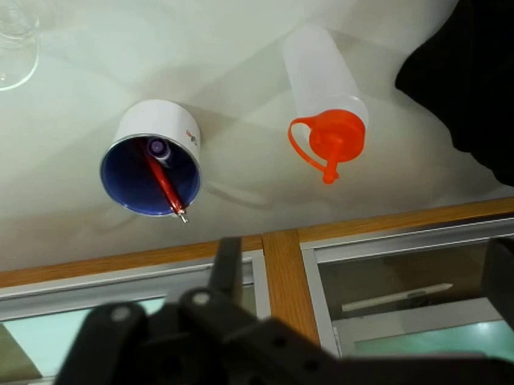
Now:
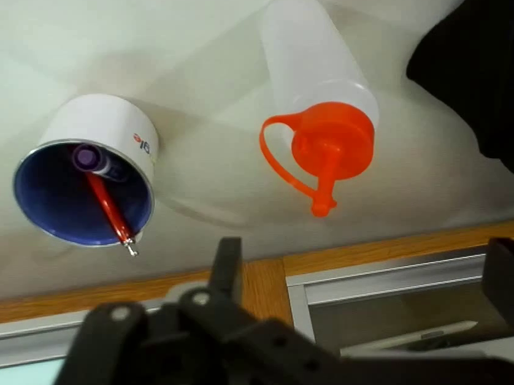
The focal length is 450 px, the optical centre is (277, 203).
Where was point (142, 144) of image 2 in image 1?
[192, 138]
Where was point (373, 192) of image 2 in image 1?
[370, 180]
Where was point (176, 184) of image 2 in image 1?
[212, 171]
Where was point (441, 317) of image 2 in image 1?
[423, 279]
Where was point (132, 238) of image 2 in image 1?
[184, 210]
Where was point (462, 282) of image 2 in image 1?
[437, 247]
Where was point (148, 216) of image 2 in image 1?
[196, 193]
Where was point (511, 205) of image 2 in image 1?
[484, 191]
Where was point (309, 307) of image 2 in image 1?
[318, 265]
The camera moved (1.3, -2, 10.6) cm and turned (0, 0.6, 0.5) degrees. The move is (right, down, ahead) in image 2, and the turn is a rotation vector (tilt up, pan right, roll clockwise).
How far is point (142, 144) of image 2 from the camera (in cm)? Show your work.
Match in image 1: (192, 138)
Lens distortion: small
Corrected for the turn = (192, 138) rotated by (0, -0.6, -0.5) degrees = (187, 139)
Shift in x = 187 - 142 = 45 px
Pixels from centre = 187 - 277 = -90 px
Depth = (focal length × move right - pixels from centre × move ahead) / shift = (450 × 1.3 - (-90) × 10.6) / 45 = (585 - (-954)) / 45 = 1539 / 45 = 34.2 cm
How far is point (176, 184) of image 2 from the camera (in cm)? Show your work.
Match in image 1: (212, 171)
Lens distortion: small
Corrected for the turn = (212, 171) rotated by (0, -0.6, -0.5) degrees = (207, 172)
Shift in x = 207 - 176 = 31 px
Pixels from centre = 207 - 277 = -70 px
Depth = (focal length × move right - pixels from centre × move ahead) / shift = (450 × 1.3 - (-70) × 10.6) / 31 = (585 - (-742)) / 31 = 1327 / 31 = 42.8 cm
